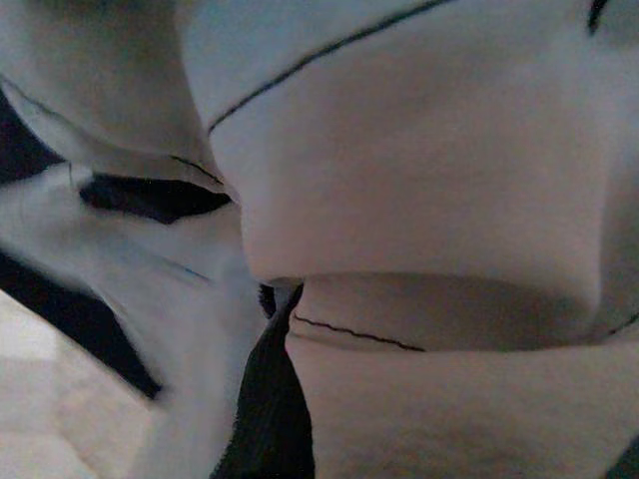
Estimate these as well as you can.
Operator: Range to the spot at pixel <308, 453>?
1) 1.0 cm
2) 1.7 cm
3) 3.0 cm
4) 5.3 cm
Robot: 4
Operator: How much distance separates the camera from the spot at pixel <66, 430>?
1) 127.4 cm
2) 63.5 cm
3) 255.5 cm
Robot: 2
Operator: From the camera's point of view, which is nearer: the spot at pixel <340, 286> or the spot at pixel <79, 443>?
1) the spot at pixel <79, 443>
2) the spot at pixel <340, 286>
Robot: 2
